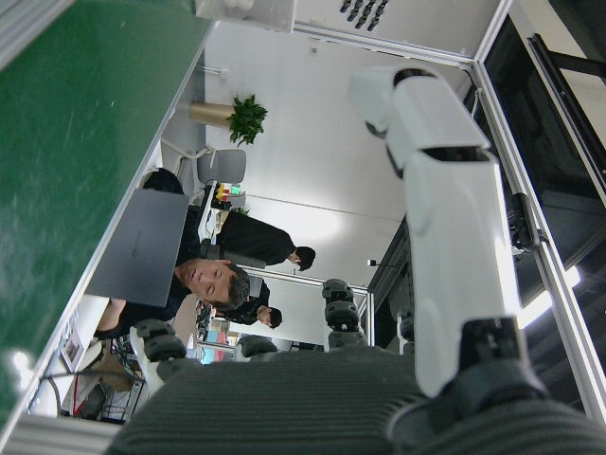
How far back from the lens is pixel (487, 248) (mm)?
103mm

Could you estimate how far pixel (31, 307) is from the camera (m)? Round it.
0.36m

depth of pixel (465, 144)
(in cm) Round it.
12cm

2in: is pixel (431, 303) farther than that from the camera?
Yes

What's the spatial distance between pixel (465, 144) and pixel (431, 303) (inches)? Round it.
2in

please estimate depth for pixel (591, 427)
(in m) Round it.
0.08m

